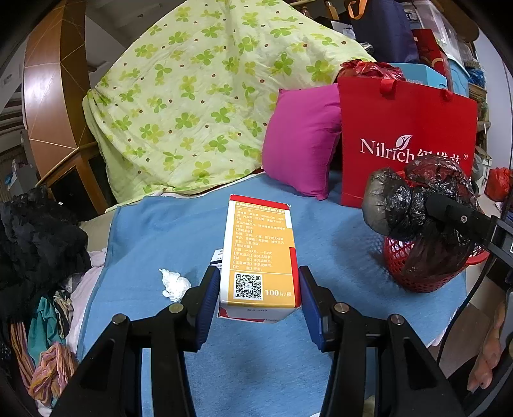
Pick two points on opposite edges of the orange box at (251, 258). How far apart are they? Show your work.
True size ≈ 4.5 cm
Opposite edges: (222, 256), (296, 262)
Size in the image = √((296 − 222)² + (262 − 256)²) = 74 px
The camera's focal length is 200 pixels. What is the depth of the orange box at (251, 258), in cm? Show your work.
Distance = focal length × true size ÷ size in the image = 200 × 4.5 ÷ 74 = 12.2 cm
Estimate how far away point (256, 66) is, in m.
0.663
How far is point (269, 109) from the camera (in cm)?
79.5
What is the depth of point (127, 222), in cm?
62.8
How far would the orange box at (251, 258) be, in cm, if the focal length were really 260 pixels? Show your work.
Distance = focal length × true size ÷ size in the image = 260 × 4.5 ÷ 74 = 15.8 cm
